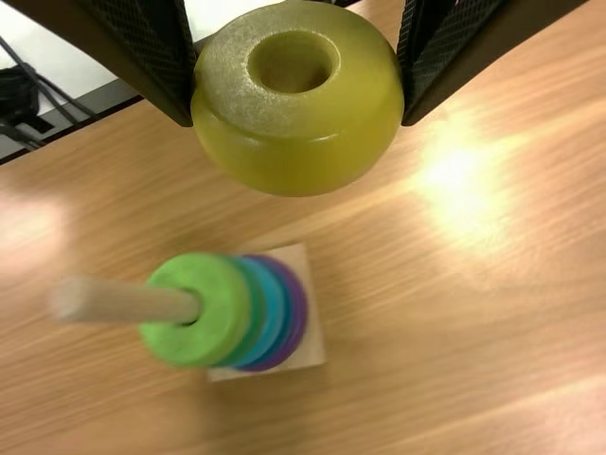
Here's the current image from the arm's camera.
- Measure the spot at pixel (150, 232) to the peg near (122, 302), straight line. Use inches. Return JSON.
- {"answer_in": 8.5}
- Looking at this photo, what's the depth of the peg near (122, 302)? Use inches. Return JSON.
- {"answer_in": 4.7}
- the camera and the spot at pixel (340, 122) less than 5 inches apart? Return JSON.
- {"answer": true}
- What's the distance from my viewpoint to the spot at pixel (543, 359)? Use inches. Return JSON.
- {"answer_in": 9.2}
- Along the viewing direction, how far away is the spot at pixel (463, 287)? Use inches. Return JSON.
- {"answer_in": 10.1}
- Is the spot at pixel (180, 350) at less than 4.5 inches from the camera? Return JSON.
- {"answer": false}
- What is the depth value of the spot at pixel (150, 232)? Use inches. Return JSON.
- {"answer_in": 12.6}
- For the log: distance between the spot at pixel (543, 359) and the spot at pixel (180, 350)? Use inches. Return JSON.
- {"answer_in": 8.7}
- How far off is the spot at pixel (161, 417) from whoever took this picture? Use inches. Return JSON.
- {"answer_in": 11.0}
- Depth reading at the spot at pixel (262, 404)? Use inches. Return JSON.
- {"answer_in": 10.5}
